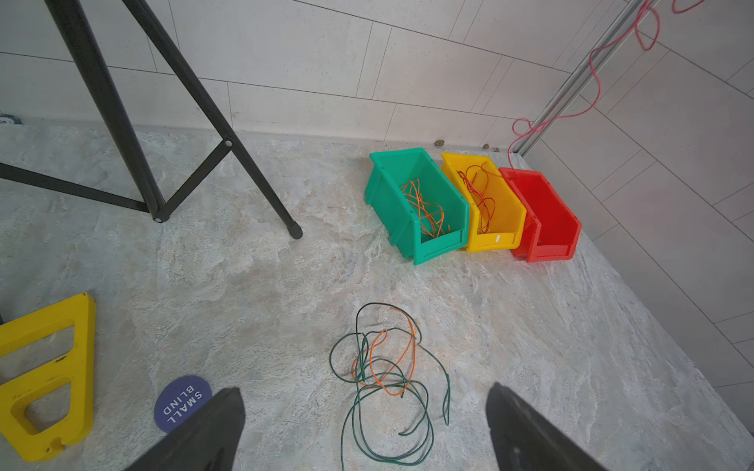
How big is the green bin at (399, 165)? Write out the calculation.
Real span ≈ 18.5 cm
Edges: (386, 151), (446, 251)
Span in the image = sqrt((446 - 386)^2 + (251 - 151)^2) = 117 px
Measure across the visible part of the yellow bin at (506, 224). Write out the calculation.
Real span ≈ 18.4 cm
Edges: (473, 155), (502, 248)
Span in the image = sqrt((502 - 473)^2 + (248 - 155)^2) = 97 px
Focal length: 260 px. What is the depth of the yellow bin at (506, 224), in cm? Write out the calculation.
Distance = focal length * real span / span in the image = 260 * 18.4 / 97 = 49.3 cm
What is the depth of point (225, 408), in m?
0.08
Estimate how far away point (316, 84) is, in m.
0.49
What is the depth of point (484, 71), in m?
0.57
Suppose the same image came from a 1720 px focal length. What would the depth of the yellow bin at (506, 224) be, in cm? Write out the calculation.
Distance = focal length * real span / span in the image = 1720 * 18.4 / 97 = 326.3 cm
